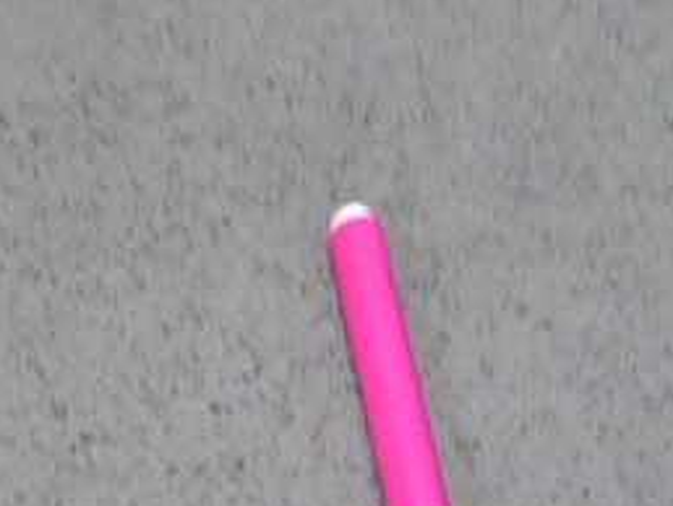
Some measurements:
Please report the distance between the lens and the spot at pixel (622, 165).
Roughly 15.8 in.
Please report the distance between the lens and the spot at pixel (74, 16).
Roughly 15.7 in.
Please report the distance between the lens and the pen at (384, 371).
Roughly 12.8 in.
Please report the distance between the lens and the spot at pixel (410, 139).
Roughly 15.5 in.
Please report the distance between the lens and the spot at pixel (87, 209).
Roughly 14.0 in.
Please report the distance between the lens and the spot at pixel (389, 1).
Roughly 16.9 in.
